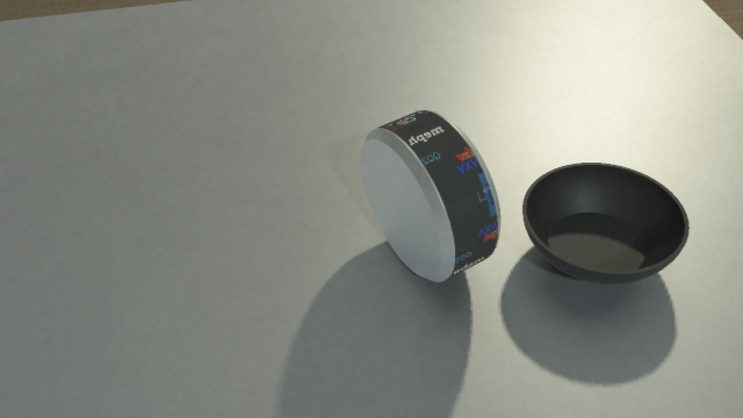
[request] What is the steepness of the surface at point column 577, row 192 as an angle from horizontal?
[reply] around 54°
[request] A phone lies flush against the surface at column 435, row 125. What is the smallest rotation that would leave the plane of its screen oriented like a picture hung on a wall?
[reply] around 89°
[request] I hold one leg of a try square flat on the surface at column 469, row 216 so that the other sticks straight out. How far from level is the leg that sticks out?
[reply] around 24°
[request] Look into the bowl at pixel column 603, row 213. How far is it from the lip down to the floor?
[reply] around 2.4 centimetres
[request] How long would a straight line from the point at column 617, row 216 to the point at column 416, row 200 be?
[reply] around 13.2 centimetres
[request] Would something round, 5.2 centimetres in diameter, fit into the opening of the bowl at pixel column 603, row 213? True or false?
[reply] true
